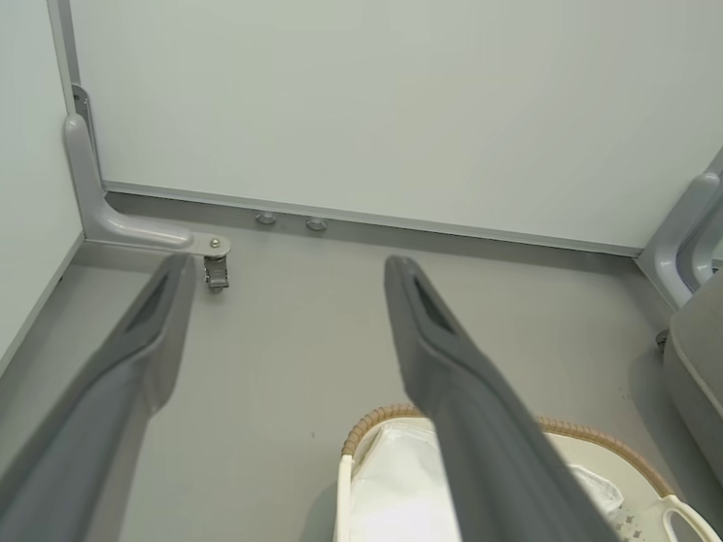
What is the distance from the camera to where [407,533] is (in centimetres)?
47.8

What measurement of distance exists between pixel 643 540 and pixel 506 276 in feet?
1.760

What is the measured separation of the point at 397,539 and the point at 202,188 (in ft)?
2.057

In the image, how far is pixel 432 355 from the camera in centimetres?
8.8

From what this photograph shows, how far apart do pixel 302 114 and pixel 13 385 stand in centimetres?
57.8

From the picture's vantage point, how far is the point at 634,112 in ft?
2.579

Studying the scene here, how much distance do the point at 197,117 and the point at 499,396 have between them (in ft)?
2.496

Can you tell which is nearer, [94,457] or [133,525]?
[94,457]

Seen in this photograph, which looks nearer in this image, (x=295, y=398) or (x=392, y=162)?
(x=295, y=398)

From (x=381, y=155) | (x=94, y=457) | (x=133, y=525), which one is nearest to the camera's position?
(x=94, y=457)

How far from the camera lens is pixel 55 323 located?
64.5 centimetres

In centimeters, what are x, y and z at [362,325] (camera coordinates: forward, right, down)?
(77.8, 0.1, 8.9)

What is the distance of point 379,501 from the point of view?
1.594ft

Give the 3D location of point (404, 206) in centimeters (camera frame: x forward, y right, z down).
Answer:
(87.1, 7.4, -11.5)

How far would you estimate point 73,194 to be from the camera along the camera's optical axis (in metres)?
0.632

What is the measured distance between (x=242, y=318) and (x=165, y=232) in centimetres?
18.3

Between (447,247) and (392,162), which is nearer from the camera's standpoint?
(392,162)

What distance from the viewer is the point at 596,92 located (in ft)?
2.503

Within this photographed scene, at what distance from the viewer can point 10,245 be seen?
1.547ft

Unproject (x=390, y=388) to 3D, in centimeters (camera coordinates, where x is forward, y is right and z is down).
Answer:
(69.4, 4.0, 16.9)

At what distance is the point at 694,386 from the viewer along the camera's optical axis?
2.175 feet

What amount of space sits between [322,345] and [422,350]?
25.51 inches

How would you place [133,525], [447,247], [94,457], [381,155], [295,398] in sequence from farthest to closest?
1. [447,247]
2. [381,155]
3. [295,398]
4. [133,525]
5. [94,457]
